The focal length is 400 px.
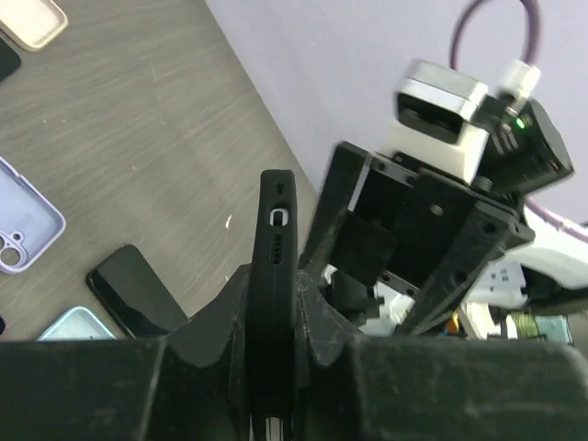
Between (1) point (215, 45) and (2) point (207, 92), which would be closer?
(2) point (207, 92)

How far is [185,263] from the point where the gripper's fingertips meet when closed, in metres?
0.38

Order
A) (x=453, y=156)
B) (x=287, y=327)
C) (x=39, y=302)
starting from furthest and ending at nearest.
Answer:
(x=39, y=302) > (x=453, y=156) > (x=287, y=327)

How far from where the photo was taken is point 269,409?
9.8 cm

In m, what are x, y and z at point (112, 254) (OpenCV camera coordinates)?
(-0.197, 0.037, 0.420)

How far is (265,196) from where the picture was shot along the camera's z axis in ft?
0.42

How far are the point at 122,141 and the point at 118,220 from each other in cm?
10.4

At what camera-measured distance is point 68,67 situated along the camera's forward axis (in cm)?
44.5

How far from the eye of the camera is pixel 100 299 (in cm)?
39.5

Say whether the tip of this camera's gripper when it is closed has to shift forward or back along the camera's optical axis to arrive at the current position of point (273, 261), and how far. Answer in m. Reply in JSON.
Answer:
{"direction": "back", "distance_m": 0.039}

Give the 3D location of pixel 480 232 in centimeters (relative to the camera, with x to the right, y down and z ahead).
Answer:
(10.5, 0.7, 22.9)

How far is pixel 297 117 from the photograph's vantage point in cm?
81.0

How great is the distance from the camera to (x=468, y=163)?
9.36 inches

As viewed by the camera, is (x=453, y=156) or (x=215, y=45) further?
(x=215, y=45)

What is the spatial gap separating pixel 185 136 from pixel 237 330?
53.1 cm

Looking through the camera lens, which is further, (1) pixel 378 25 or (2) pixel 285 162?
(2) pixel 285 162

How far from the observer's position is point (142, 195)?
47.9 centimetres

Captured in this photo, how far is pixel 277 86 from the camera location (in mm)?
789

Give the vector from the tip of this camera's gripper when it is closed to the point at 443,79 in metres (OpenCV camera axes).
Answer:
(0.090, -0.094, 0.067)

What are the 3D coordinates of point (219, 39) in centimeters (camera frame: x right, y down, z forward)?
(-13.8, -33.1, 72.0)

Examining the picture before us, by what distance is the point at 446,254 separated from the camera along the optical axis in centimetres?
25.7

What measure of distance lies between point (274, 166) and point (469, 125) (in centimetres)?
54.5

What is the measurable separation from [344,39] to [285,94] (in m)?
0.15

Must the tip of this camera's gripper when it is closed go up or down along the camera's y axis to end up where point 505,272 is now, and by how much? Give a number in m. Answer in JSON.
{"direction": "down", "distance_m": 0.050}

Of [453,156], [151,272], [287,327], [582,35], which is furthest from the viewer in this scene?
[582,35]

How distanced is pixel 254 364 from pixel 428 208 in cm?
18.5

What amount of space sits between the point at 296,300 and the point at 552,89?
0.74 meters
